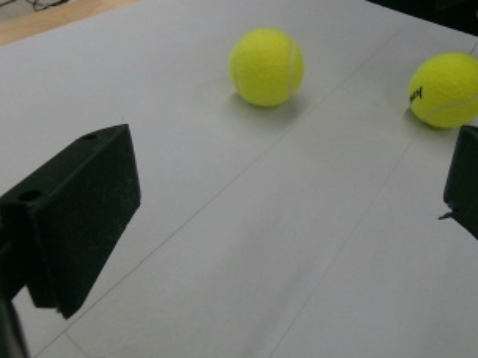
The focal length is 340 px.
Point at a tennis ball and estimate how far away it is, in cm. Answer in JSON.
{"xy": [450, 88], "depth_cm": 27.6}
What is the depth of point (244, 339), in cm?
16.9
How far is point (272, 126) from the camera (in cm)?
29.7
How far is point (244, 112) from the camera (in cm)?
30.7
